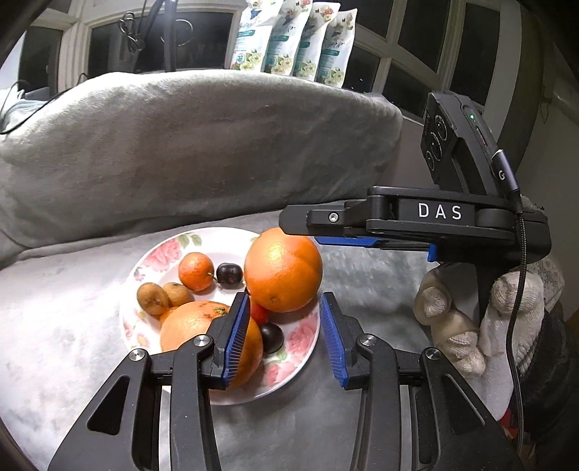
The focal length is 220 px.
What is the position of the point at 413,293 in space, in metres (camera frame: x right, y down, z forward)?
(0.168, 0.068, 0.251)

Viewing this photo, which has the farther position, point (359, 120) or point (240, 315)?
point (359, 120)

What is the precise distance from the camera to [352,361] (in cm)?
7.1

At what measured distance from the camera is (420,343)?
19.3 centimetres

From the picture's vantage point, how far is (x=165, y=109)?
17.4cm

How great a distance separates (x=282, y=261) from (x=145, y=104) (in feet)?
0.669

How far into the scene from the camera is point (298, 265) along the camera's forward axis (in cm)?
15.9

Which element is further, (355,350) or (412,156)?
(412,156)

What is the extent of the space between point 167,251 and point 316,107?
0.830 feet

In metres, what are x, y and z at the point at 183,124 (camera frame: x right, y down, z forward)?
(-0.108, -0.123, 0.196)

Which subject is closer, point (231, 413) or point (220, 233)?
point (231, 413)

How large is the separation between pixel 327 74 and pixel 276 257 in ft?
1.502

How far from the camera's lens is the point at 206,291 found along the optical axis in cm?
21.0

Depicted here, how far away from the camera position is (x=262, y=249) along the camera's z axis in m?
0.166

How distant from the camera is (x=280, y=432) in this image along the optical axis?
0.124 m

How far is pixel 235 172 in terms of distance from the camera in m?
0.271

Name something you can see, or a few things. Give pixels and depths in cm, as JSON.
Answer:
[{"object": "small tangerine", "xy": [195, 272], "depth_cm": 19.0}, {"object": "floral white plate", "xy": [152, 259], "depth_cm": 19.4}, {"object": "grey sofa backrest", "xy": [181, 145], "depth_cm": 20.9}]
